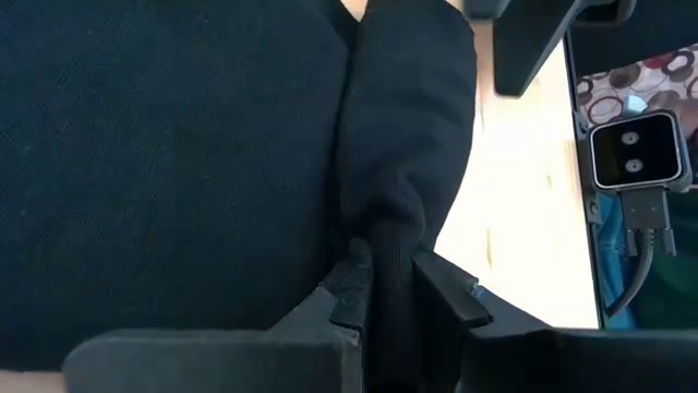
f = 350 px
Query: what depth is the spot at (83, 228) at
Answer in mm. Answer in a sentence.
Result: Measured from the camera, the spot at (83, 228) is 80 mm away.
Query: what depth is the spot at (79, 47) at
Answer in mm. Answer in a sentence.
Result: Measured from the camera, the spot at (79, 47) is 85 mm away.
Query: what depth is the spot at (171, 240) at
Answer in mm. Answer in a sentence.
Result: Measured from the camera, the spot at (171, 240) is 90 mm away.
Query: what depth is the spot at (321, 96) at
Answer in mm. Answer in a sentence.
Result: Measured from the camera, the spot at (321, 96) is 122 mm away.
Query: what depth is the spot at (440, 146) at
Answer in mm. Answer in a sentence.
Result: Measured from the camera, the spot at (440, 146) is 122 mm away.
